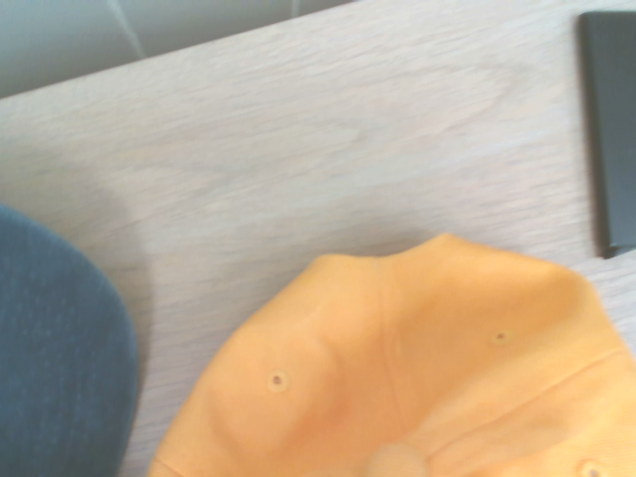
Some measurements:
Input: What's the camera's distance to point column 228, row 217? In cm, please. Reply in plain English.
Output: Around 23.9 cm.
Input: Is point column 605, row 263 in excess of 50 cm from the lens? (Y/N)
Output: N
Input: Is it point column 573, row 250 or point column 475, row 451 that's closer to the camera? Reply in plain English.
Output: Pretty sure it's point column 475, row 451.
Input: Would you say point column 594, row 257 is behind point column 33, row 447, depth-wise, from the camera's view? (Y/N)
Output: Y
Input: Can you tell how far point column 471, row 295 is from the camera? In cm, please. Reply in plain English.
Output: Point column 471, row 295 sits about 19.9 cm away.
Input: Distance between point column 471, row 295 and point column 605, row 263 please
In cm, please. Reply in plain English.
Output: Close to 8.7 cm.
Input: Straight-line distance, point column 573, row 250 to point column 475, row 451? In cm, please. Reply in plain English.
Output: Estimated: 11.3 cm.
